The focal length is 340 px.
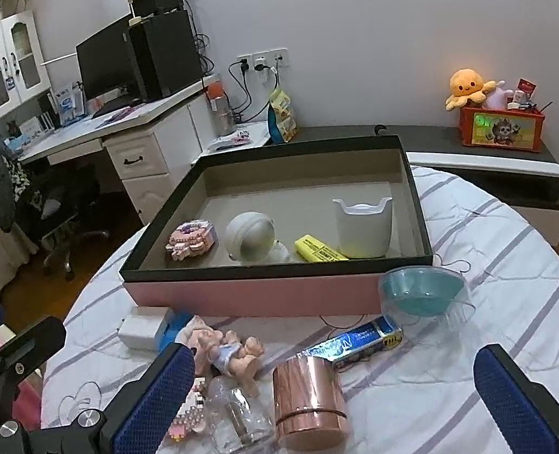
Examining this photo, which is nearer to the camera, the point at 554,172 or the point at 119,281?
the point at 119,281

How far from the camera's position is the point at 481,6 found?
0.92 meters

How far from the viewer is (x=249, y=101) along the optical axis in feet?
5.07

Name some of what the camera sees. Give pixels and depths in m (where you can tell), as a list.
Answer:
- white cup (363, 227): 0.286 m
- copper can (310, 401): 0.178 m
- blue tube (354, 342): 0.233 m
- white round toy (250, 236): 0.281 m
- yellow marker (320, 251): 0.317 m
- teal-capped clear cup (422, 290)

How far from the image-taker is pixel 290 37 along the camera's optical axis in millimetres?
1298

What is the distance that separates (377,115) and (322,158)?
109.1 centimetres

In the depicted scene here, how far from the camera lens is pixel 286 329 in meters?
0.27

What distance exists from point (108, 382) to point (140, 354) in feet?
0.14

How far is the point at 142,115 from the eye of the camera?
113.9 cm

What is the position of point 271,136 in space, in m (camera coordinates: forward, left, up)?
(1.417, 0.042, 0.393)

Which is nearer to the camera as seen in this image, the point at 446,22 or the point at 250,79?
the point at 446,22

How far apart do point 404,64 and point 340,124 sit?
0.41m

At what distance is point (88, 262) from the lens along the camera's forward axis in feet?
5.92

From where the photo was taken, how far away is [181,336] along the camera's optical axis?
0.25m

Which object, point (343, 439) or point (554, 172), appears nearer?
point (343, 439)

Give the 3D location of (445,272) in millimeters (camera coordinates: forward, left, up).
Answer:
(216, -117, -31)

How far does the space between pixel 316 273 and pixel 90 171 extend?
2.08 m

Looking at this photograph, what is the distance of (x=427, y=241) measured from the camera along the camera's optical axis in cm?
23.9
